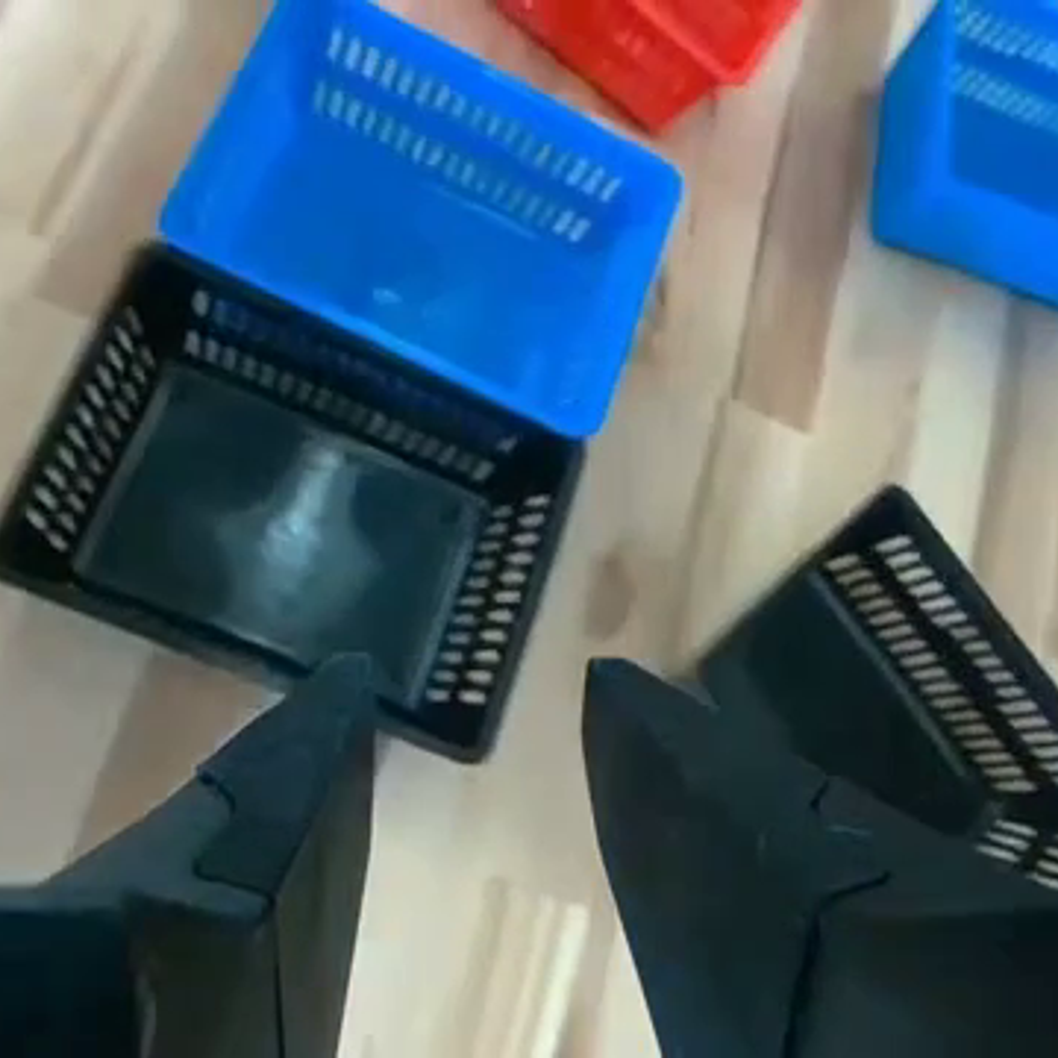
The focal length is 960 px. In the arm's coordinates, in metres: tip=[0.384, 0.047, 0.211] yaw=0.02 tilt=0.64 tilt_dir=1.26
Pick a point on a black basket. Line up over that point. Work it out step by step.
Black basket: pixel (271, 515)
Where the gripper would land: (284, 758)
Gap right in the picture ≈ -0.007 m
Gap up in the picture ≈ 0.084 m
Picture right, in the arm's axes = (cos(yaw), sin(yaw)) = (cos(0.02), sin(0.02)) = (1.000, 0.020)
Picture up, in the arm's axes = (-sin(yaw), cos(yaw)) = (-0.020, 1.000)
Move = gap right * picture right + gap up * picture up = -0.007 * (1.000, 0.020) + 0.084 * (-0.020, 1.000) = (-0.009, 0.084) m
Target = tip + move = (0.384, 0.047) + (-0.009, 0.084) = (0.375, 0.131) m
Length of the move = sqrt((-0.009)^2 + 0.084^2) = 0.084 m
Lined up before moving (within 0.02 m)? 0.084 >= 0.02, so no
